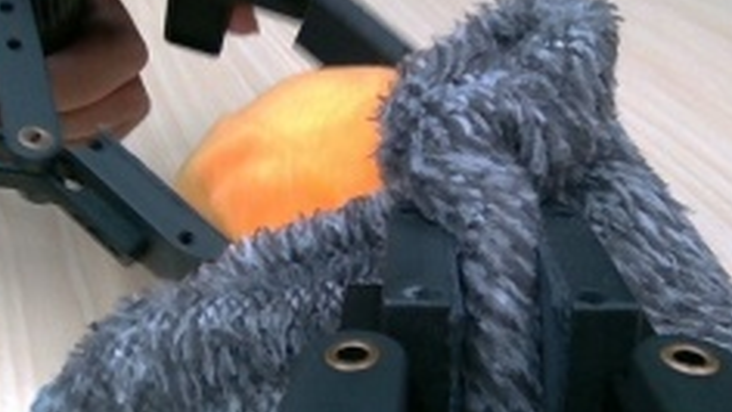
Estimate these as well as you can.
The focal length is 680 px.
### How far off is the surface at 234,317 from whoever took this picture?
91 mm

### Figure out whether the grey furry cloth at 500,137 or the surface at 184,82 is nearer the camera.
The grey furry cloth at 500,137

### What's the range from the camera to the surface at 528,348?
80 mm

### The grey furry cloth at 500,137 from the surface at 38,54, distance?
115 mm

### What depth does the camera see the surface at 531,264 at?
83 mm

### What's the depth to the surface at 156,376?
86 mm

### Distance from camera to the surface at 38,54: does it exceed 100 mm?
Yes

